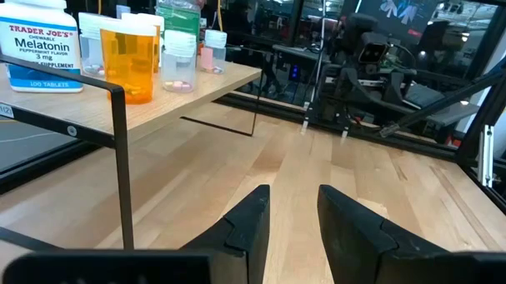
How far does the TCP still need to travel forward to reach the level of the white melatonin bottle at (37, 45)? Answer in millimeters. ~152 mm
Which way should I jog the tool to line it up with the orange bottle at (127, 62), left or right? left
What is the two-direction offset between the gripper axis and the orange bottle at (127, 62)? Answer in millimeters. left by 142 mm, then up by 50 mm
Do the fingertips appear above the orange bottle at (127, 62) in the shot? no
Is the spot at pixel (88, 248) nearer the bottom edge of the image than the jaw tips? yes
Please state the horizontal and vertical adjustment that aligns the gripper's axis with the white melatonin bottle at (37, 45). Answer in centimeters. left by 21.1 cm, then up by 6.4 cm
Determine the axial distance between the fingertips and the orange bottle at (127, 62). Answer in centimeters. ~16.6 cm
